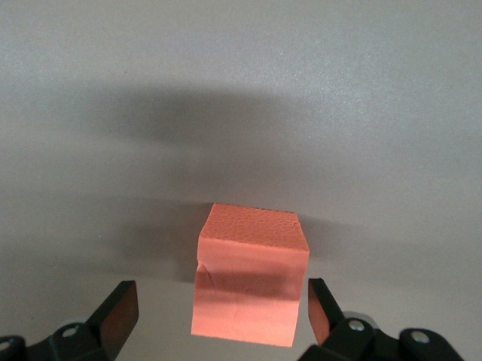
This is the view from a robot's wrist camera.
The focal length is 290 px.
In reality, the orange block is 5.8 cm wide.
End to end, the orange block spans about 8.2 cm.
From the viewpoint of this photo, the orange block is 15.6 cm away.
